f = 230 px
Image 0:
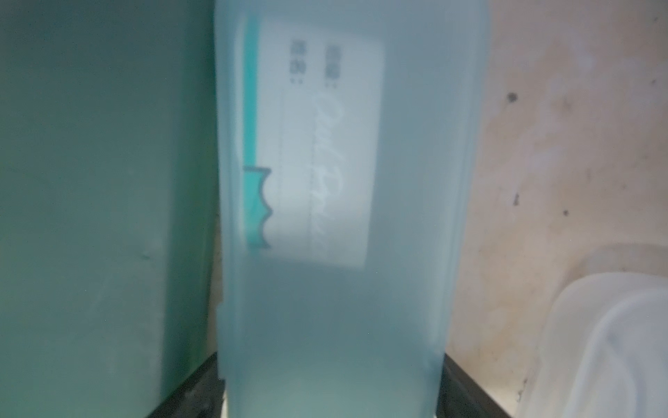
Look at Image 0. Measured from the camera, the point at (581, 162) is 85 mm away.
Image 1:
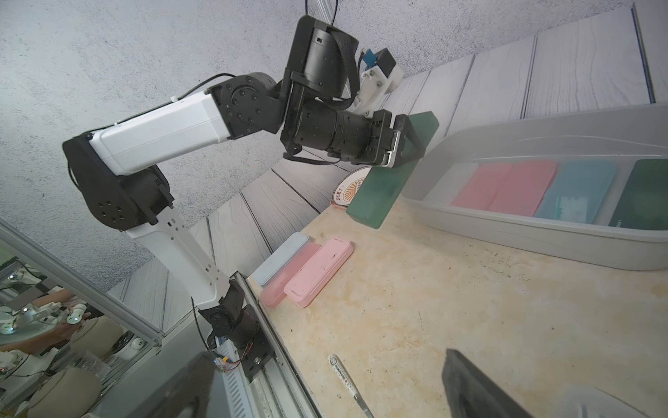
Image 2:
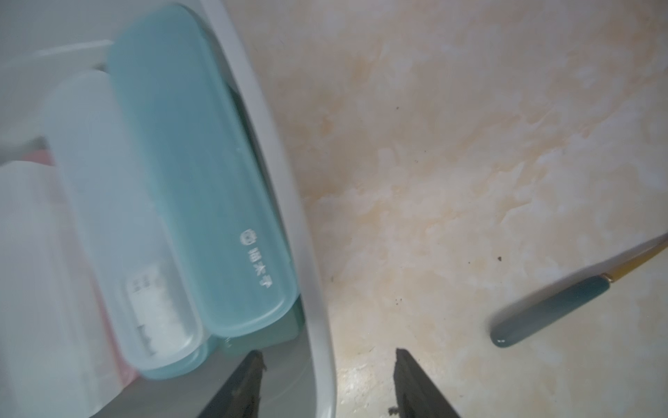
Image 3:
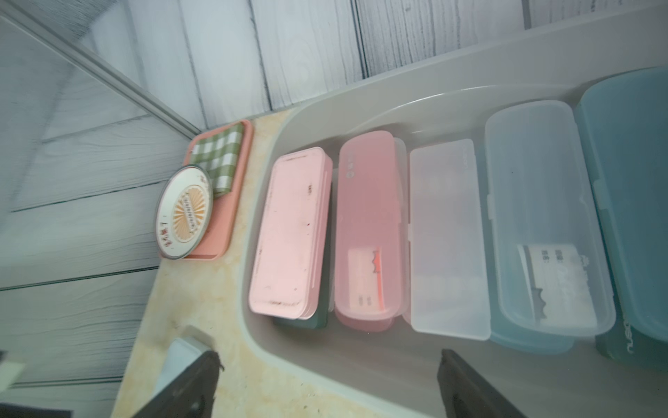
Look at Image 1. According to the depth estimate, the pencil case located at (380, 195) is 384 mm from the camera.
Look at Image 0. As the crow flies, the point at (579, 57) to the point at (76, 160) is 161 mm.
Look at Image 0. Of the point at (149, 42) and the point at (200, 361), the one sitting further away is the point at (200, 361).
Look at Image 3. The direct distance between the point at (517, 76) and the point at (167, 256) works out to 637 mm.
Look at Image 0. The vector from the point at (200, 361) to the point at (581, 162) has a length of 158 mm.
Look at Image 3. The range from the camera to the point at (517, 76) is 251 mm.
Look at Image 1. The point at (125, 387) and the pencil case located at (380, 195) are 826 mm apart.
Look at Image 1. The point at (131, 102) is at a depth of 598 mm.
